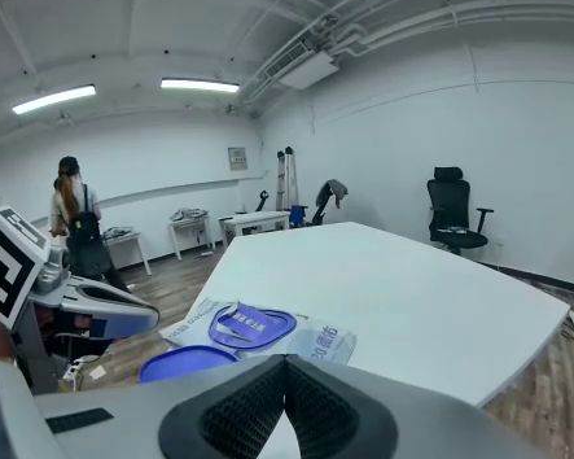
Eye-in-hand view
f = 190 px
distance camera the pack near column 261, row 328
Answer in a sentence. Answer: The camera is 0.20m from the pack near column 261, row 328.
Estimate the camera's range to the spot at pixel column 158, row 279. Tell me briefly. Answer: Estimated at 2.62m.
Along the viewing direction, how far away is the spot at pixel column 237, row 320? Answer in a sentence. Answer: The spot at pixel column 237, row 320 sits about 0.21m away.
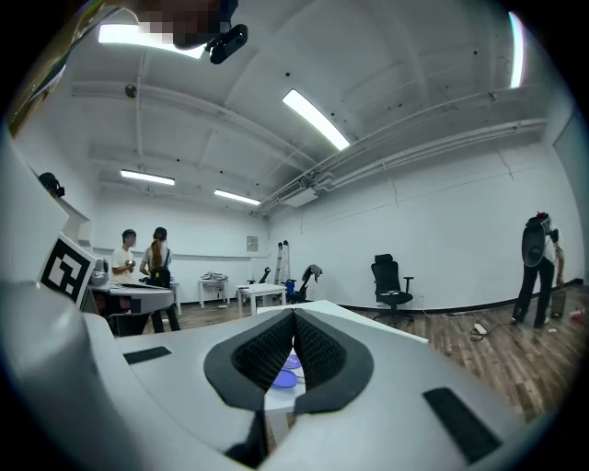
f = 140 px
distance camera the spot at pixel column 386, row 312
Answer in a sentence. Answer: The camera is 2.23m from the spot at pixel column 386, row 312.
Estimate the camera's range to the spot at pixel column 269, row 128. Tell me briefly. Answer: Estimated at 2.21m.
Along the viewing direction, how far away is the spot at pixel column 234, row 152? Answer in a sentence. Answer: The spot at pixel column 234, row 152 sits about 2.59m away.
